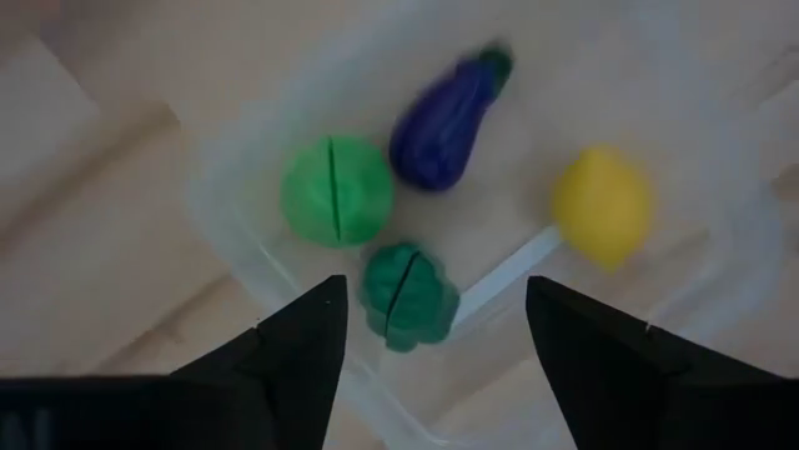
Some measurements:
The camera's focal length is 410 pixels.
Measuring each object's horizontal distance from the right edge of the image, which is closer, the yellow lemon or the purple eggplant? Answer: the yellow lemon
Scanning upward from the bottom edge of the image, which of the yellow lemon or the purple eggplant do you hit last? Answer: the purple eggplant
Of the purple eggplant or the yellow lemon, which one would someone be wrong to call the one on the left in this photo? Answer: the yellow lemon
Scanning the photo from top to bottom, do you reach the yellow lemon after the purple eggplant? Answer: yes
